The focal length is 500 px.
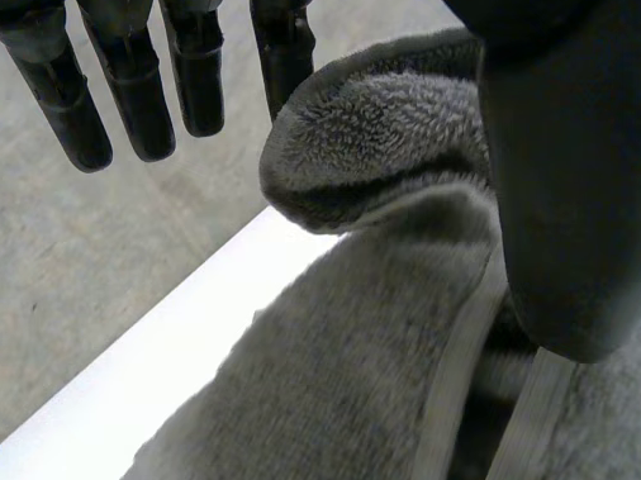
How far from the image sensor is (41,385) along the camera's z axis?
582mm

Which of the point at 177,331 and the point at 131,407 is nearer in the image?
the point at 131,407

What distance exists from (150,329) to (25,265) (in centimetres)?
17.1

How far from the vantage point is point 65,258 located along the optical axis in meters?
0.601

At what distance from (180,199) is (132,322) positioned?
0.180 m

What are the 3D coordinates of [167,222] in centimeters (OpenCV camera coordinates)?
(-21.1, -2.4, 67.5)

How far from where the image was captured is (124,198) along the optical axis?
2.111 feet

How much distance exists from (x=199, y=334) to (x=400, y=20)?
0.703 metres

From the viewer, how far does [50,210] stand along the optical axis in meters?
0.592

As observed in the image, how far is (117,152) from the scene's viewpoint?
25.13 inches

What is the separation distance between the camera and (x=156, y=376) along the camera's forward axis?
1.464 feet

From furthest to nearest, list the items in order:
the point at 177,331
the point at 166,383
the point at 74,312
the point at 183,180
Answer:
the point at 183,180 > the point at 74,312 > the point at 177,331 > the point at 166,383

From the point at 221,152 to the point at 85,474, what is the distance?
1.546 feet

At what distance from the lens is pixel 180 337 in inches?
19.56

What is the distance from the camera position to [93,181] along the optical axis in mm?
621

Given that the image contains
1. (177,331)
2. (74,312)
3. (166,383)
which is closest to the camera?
(166,383)

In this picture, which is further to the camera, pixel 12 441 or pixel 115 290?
pixel 115 290

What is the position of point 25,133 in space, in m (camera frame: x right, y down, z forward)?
(-0.355, -0.129, 0.580)

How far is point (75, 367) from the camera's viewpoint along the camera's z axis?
604mm

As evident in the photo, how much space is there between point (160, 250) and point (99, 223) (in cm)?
8.6

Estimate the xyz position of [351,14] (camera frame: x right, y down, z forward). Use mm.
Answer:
(50, -376, 853)

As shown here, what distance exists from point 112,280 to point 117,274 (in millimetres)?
11

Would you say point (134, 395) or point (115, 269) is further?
point (115, 269)
